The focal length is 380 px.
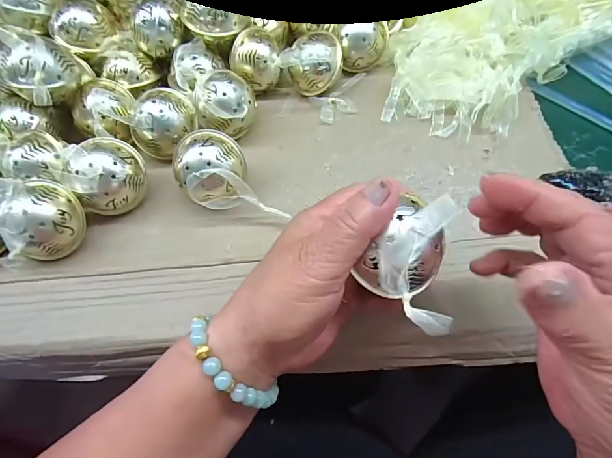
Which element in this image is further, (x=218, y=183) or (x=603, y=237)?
(x=218, y=183)

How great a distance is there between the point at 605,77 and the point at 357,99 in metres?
0.26

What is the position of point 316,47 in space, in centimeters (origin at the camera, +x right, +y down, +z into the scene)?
(1.0, -17.2, 35.6)

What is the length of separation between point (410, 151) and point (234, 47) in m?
0.20

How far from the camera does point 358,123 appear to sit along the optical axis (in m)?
0.36

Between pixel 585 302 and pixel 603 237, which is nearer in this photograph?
pixel 585 302

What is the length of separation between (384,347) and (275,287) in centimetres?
12.6

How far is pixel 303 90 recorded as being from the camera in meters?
0.38

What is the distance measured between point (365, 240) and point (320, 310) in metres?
0.04

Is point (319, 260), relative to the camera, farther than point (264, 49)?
No

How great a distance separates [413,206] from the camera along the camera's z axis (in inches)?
7.54

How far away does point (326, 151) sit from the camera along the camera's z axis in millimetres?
354

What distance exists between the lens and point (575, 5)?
1.247 feet

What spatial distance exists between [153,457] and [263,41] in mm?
348

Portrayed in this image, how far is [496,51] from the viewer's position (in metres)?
0.36

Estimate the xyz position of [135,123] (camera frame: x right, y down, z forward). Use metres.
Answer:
(-0.147, -0.091, 0.325)

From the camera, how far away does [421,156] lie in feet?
1.13

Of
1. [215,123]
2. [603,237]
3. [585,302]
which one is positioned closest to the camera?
[585,302]

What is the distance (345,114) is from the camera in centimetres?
37.2

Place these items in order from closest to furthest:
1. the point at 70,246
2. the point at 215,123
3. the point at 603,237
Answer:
the point at 603,237 < the point at 70,246 < the point at 215,123

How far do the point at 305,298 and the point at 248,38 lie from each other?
0.29m

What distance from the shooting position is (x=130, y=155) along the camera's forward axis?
0.31 meters

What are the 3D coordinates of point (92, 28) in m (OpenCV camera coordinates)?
(-0.201, -0.189, 0.354)
